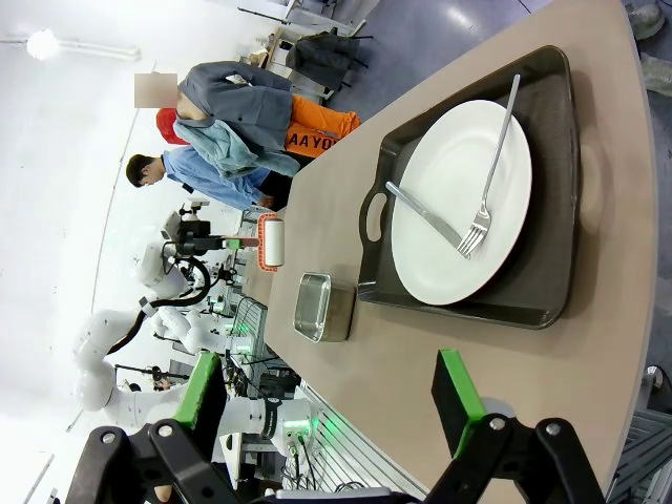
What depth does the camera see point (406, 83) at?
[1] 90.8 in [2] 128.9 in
[1]

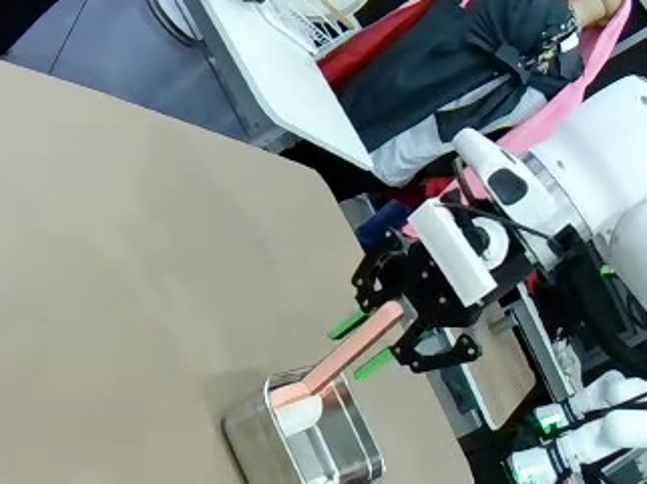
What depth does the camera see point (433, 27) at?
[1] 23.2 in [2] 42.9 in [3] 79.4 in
[3]

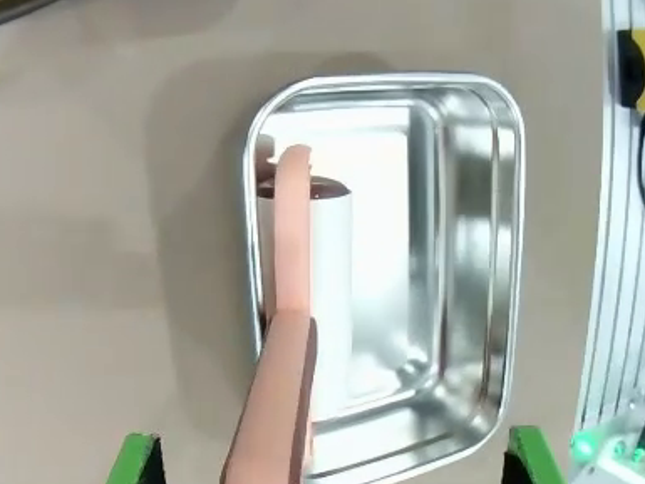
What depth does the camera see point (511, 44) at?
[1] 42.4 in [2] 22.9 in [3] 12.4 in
[3]

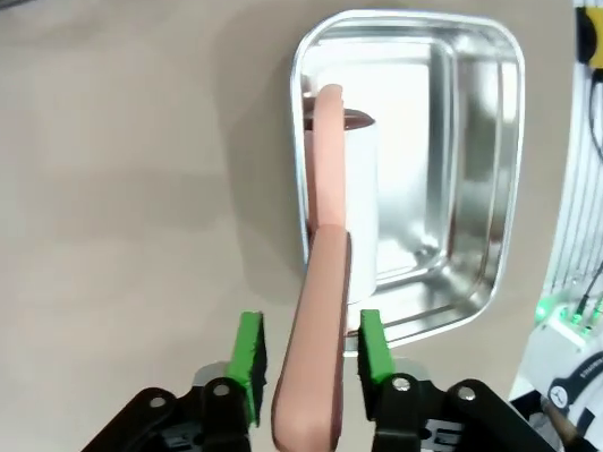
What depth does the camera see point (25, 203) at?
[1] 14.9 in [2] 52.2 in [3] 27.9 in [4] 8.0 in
[4]

